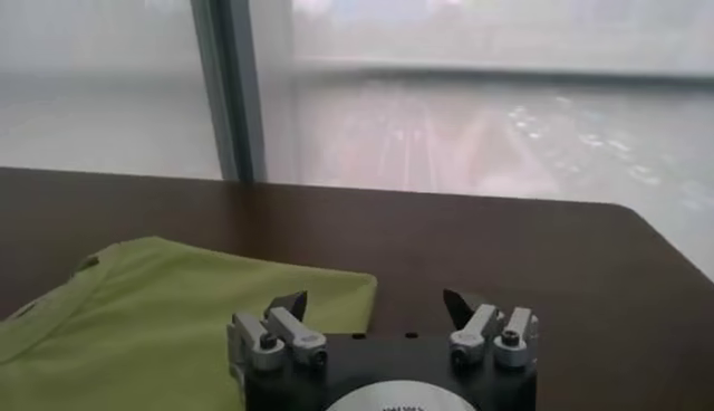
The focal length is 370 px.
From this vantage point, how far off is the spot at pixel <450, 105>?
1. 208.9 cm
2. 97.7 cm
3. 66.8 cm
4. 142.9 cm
3
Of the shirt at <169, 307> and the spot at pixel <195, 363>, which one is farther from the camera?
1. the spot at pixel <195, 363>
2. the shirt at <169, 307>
2
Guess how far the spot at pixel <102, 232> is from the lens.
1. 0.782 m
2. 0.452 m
2
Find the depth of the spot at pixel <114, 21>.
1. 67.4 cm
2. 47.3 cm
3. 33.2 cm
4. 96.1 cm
1
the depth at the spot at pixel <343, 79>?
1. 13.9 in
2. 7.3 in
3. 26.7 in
3
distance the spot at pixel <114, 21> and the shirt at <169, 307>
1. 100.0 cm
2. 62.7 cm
2
